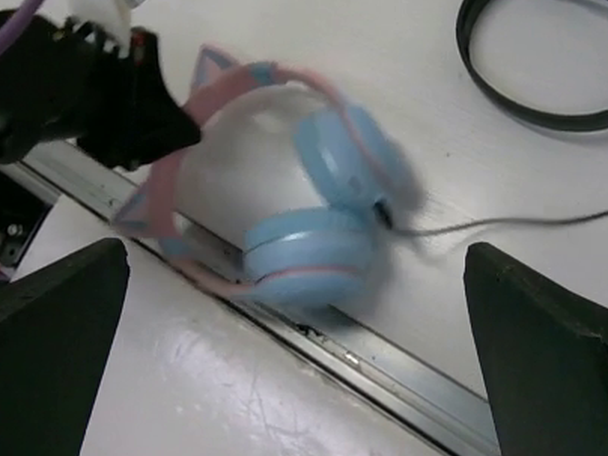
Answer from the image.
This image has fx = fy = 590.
point <164, 330> camera distance	47.7 cm
point <337, 79> camera distance	46.8 cm
point <2, 217> camera distance	56.5 cm
